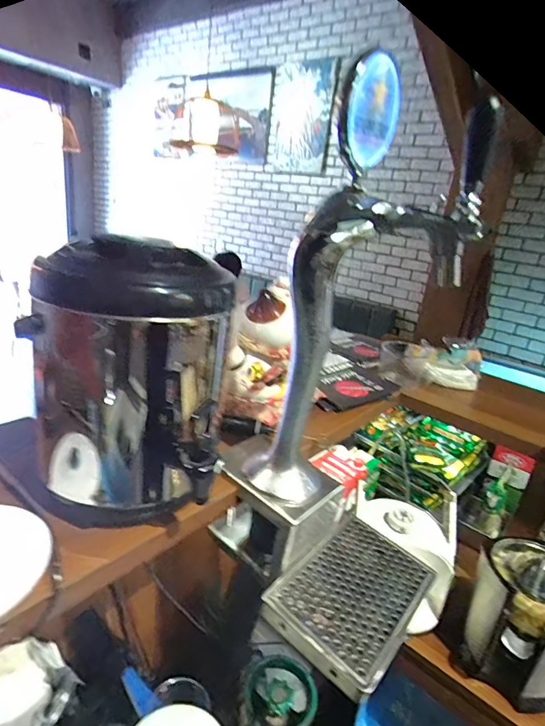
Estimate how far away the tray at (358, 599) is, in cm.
58.1
